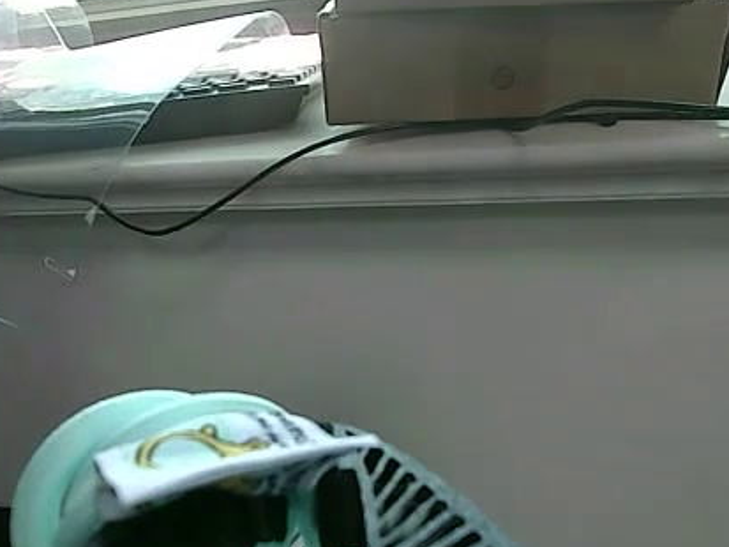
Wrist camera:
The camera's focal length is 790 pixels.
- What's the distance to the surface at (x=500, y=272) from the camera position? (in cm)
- 37.6 cm
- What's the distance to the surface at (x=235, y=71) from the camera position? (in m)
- 0.456 m
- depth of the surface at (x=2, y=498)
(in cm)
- 56.7 cm
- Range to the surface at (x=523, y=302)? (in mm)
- 379 mm
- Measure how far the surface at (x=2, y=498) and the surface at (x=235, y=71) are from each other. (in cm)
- 35.2 cm
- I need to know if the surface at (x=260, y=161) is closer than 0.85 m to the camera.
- yes
